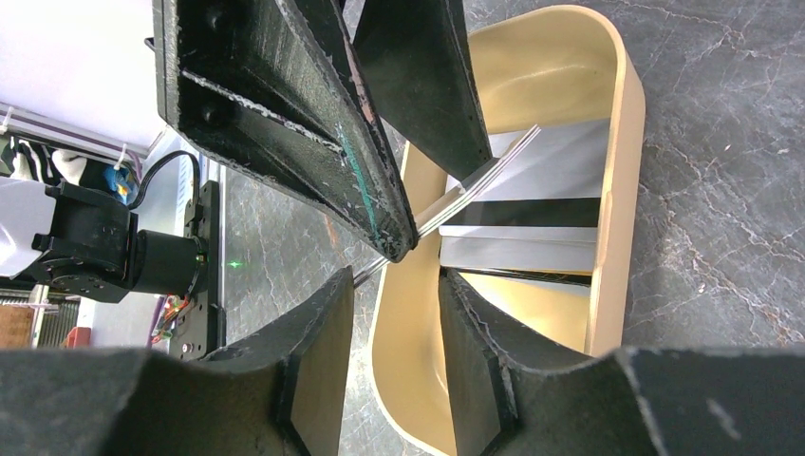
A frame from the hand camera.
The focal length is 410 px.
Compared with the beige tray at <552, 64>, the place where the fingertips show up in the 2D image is lower.
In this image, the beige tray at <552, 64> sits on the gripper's right.
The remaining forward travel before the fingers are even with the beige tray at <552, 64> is 11 centimetres.
